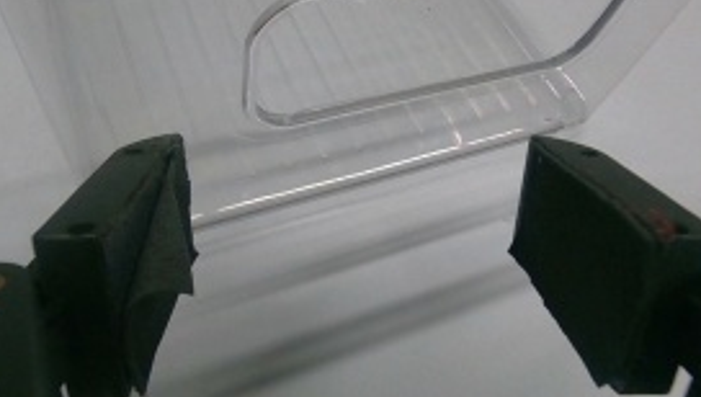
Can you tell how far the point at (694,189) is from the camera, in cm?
18.2 cm
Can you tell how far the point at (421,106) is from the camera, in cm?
17.6 cm
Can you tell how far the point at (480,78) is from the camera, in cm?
18.2 cm
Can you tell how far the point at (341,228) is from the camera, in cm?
15.1 cm
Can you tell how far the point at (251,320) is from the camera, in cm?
13.4 cm
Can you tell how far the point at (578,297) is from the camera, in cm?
9.4 cm
